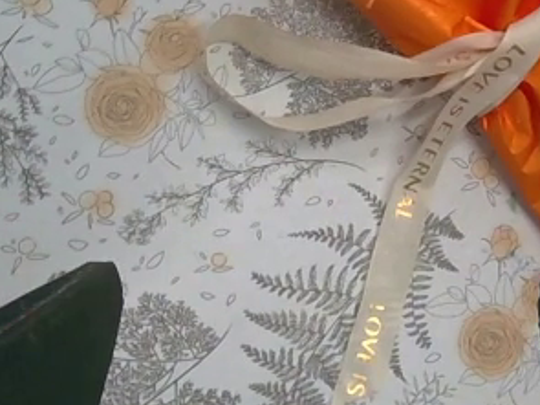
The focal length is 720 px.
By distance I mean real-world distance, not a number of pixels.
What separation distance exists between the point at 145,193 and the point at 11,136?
0.231ft

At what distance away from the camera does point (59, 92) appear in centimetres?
37.1

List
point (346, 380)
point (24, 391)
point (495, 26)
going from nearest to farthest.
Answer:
point (24, 391) < point (495, 26) < point (346, 380)

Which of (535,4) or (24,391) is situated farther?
(535,4)

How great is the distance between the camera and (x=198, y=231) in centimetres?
37.6

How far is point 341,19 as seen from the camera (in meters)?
0.39

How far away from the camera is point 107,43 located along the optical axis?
375 millimetres

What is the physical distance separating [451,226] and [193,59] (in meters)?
0.17

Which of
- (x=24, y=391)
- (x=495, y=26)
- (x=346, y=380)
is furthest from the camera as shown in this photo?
(x=346, y=380)

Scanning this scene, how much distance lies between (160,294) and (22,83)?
125 millimetres

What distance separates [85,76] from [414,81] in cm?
17.2

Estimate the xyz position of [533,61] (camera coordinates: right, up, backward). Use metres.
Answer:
(0.134, 0.072, -0.354)

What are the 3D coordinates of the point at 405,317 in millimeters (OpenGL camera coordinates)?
(74, -63, -389)

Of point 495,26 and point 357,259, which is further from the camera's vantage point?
point 357,259

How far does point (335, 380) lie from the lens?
0.38m

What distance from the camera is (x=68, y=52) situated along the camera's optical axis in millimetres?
372

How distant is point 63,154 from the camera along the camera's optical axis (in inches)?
14.53

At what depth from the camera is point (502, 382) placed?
0.39m

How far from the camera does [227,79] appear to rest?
38.2cm

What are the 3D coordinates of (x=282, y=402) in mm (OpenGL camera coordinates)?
(7, -104, -377)

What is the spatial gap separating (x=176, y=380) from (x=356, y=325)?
97 millimetres
